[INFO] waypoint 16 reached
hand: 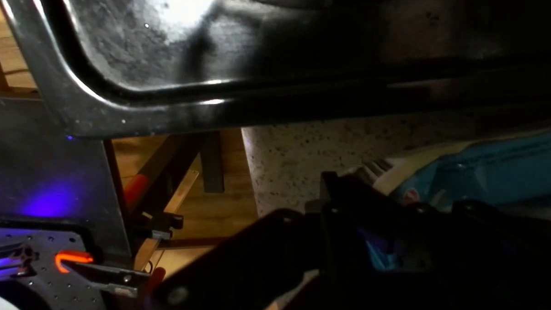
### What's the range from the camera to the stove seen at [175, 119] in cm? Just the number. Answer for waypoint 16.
16.8

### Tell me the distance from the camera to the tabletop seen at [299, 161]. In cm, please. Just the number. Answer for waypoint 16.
23.2

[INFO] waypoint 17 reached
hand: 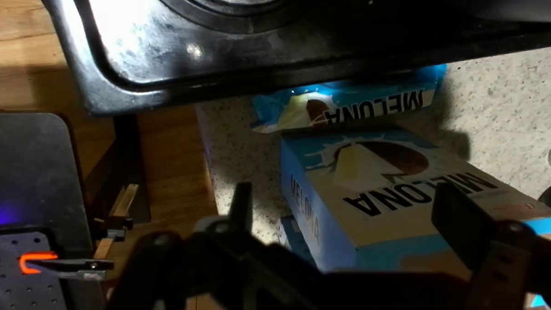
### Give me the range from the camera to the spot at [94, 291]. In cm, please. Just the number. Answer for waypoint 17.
50.2

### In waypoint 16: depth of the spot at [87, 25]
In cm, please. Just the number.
15.3

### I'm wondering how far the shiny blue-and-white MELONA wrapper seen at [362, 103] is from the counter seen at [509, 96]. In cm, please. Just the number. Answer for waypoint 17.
21.0

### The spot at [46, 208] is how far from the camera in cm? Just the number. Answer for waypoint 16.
38.9

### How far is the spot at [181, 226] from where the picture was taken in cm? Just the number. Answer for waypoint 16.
48.8

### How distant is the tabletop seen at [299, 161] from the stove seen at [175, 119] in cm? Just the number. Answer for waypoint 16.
9.5

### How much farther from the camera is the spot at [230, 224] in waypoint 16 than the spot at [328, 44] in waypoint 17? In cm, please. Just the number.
112.6

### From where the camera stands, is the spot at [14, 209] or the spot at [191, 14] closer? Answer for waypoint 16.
spot at [191, 14]

